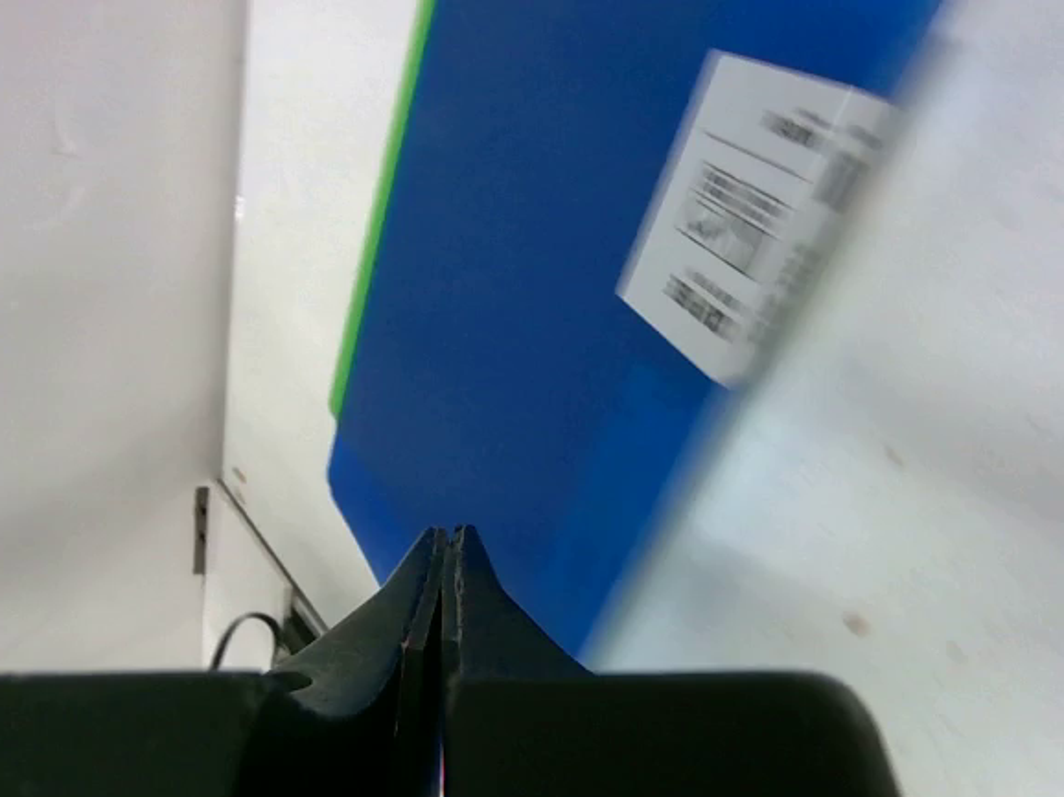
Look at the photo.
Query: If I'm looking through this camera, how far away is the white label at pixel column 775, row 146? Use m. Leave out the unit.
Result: 0.194
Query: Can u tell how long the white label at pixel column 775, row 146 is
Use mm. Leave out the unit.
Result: 78
